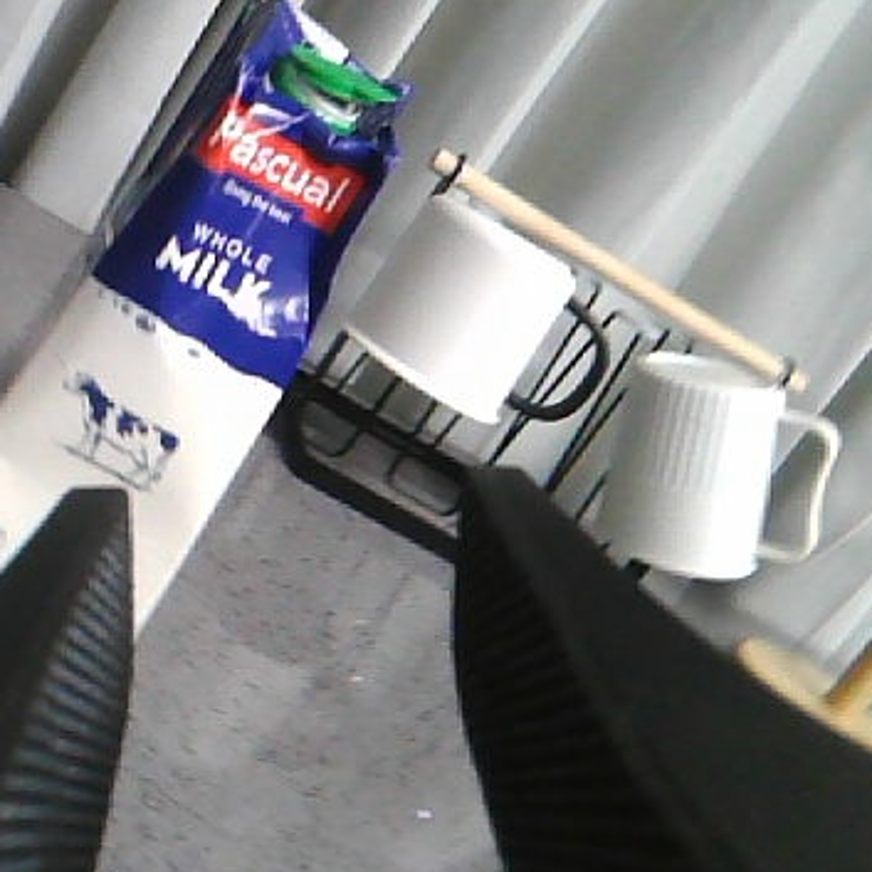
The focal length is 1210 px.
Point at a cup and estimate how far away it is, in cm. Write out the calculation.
Location: (687, 492)
Edge pixels: (694, 577), (744, 371)
Apparent size = sqrt((744 - 694)^2 + (577 - 371)^2) = 212 px
Real size: about 10.7 cm
Distance from the camera = focal length * real size / apparent size = 1210 * 10.7 / 212 = 61.1 cm
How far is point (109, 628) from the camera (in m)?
0.106
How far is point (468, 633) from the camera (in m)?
0.112
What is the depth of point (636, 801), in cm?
7.2
